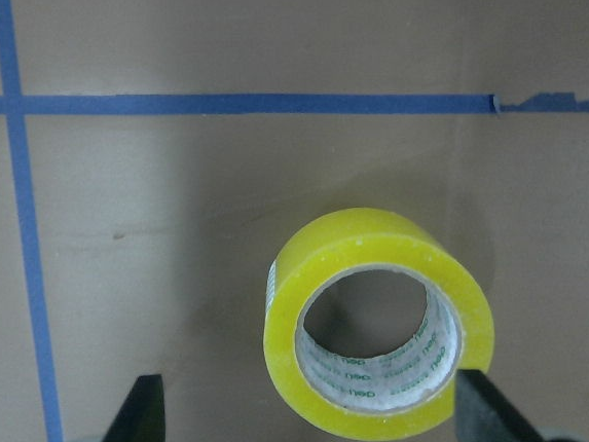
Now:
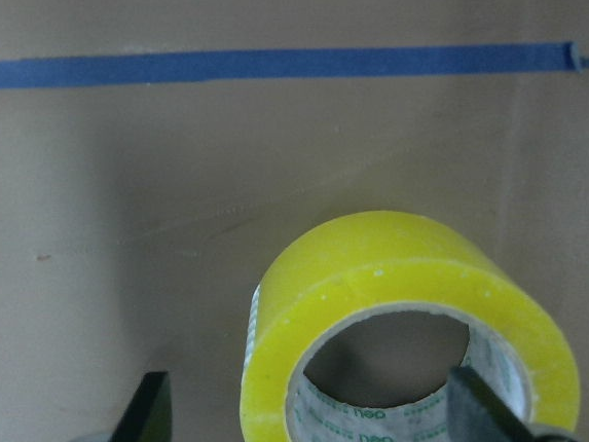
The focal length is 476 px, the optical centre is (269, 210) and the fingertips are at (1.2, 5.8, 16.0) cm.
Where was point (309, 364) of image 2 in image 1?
[311, 310]
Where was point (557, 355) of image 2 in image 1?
[477, 303]
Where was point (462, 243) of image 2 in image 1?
[416, 228]
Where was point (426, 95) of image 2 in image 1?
[395, 127]
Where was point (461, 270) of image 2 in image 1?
[412, 242]
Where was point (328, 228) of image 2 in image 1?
[326, 217]
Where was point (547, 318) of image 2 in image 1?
[469, 276]
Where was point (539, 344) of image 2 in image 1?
[465, 295]
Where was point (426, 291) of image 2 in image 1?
[389, 255]
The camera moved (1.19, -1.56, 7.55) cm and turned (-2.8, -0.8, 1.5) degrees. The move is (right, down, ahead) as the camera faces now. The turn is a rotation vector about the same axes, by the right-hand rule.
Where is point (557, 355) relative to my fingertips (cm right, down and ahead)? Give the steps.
Same point in image 1: (477, 303)
Lens distortion: small
Without the rotation = (477, 303) rotated by (2.8, 0.8, -1.5) degrees = (485, 274)
Shift in y = 274 - 355 = -81 px
Pixels from centre = 274 - 210 = 64 px
Depth = (focal length · move down - pixels from centre · move ahead) / shift = (476 · (-1.56) - 64 · 7.55) / (-81) = (-742.56 - 483.2) / (-81) = -1225.76 / (-81) = 15.1 cm
Right of the camera = (x - centre x) · depth / focal length = (557 - 269) · 15.1 / 476 = 9.1 cm
Down from the camera = (y - centre y) · depth / focal length = (355 - 210) · 15.1 / 476 = 4.6 cm
From the fingertips = (right, down, depth) - fingertips = (9.1, 4.6, 15.1) - (1.2, 5.8, 16.0) = (7.9, -1.2, -0.9) cm
Between the fingers? no
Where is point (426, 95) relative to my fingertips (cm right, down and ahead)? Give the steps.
Same point in image 1: (395, 127)
Lens distortion: small
Without the rotation = (395, 127) rotated by (2.8, 0.8, -1.5) degrees = (401, 99)
Shift in x = 401 - 426 = -25 px
Pixels from centre = 401 - 269 = 132 px
Depth = (focal length · move right - pixels from centre · move ahead) / shift = (476 · 1.19 - 132 · 7.55) / (-25) = (566.44 - 996.6) / (-25) = -430.16 / (-25) = 17.2 cm
Right of the camera = (x - centre x) · depth / focal length = (426 - 269) · 17.2 / 476 = 5.7 cm
Down from the camera = (y - centre y) · depth / focal length = (95 - 210) · 17.2 / 476 = -4.2 cm
From the fingertips = (right, down, depth) - fingertips = (5.7, -4.2, 17.2) - (1.2, 5.8, 16.0) = (4.5, -10.0, 1.2) cm
Between the fingers? no
